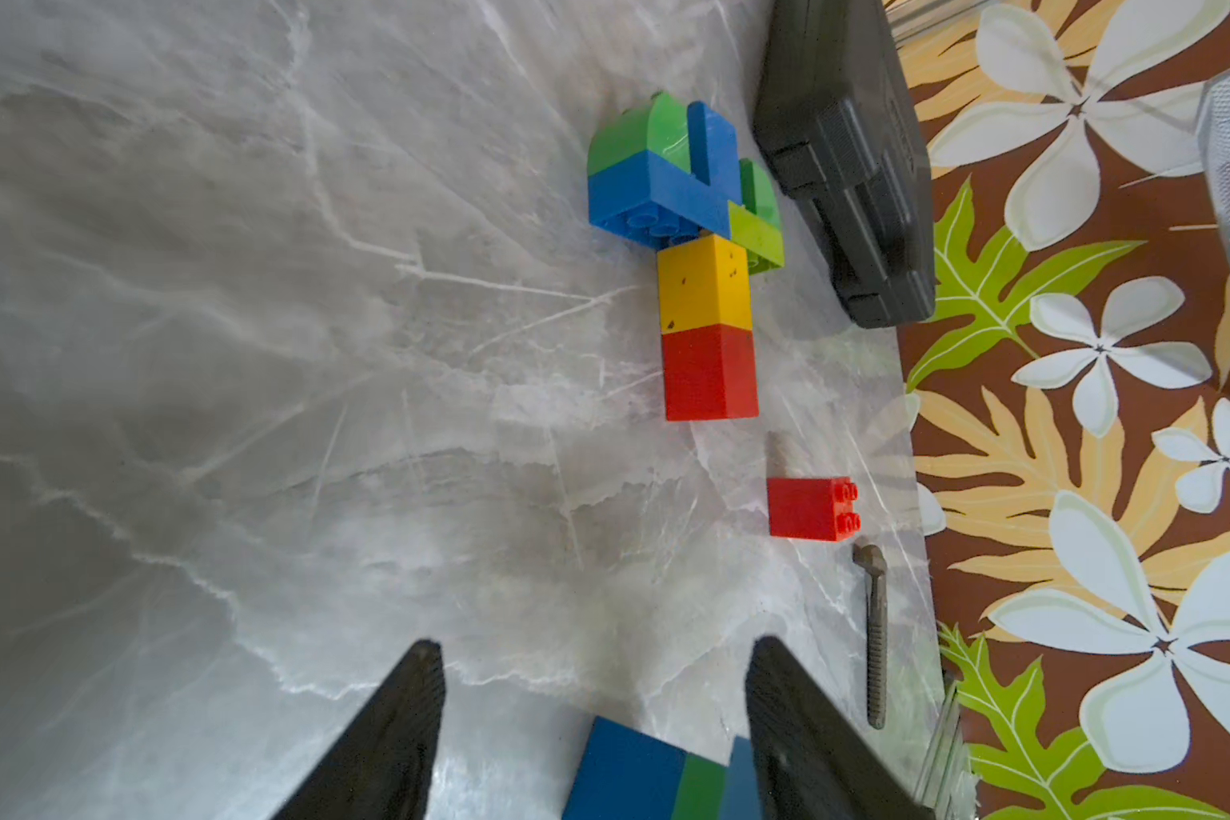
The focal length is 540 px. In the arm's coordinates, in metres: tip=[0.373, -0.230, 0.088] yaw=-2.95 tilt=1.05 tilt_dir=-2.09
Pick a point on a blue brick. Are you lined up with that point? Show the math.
Blue brick: pixel (617, 810)
Where the gripper would land if it went straight down: (386, 619)
Offset right in the picture ≈ 0.075 m
Offset up in the picture ≈ -0.060 m
Picture right, in the arm's axes = (cos(yaw), sin(yaw)) = (cos(-2.95), sin(-2.95)) = (-0.982, -0.190)
Picture up, in the arm's axes = (-sin(yaw), cos(yaw)) = (0.190, -0.982)
Move = offset right × picture right + offset up × picture up = 0.075 × (-0.982, -0.190) + (-0.060) × (0.190, -0.982) = (-0.085, 0.045) m
New position = tip + move = (0.373, -0.230) + (-0.085, 0.045) = (0.288, -0.185) m
Distance to move = √((-0.085)² + 0.045²) = 0.096 m
Lined up (within 0.02 m)? 0.096 ≥ 0.02, so no
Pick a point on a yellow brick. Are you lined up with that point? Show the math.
Yellow brick: pixel (703, 270)
Where the gripper would land if it went straight down: (386, 619)
Offset right in the picture ≈ 0.123 m
Offset up in the picture ≈ 0.125 m
Picture right, in the arm's axes = (cos(yaw), sin(yaw)) = (cos(-2.95), sin(-2.95)) = (-0.982, -0.190)
Picture up, in the arm's axes = (-sin(yaw), cos(yaw)) = (0.190, -0.982)
Move = offset right × picture right + offset up × picture up = 0.123 × (-0.982, -0.190) + 0.125 × (0.190, -0.982) = (-0.097, -0.146) m
New position = tip + move = (0.373, -0.230) + (-0.097, -0.146) = (0.276, -0.376) m
Distance to move = √((-0.097)² + (-0.146)²) = 0.175 m
Lined up (within 0.02 m)? 0.175 ≥ 0.02, so no
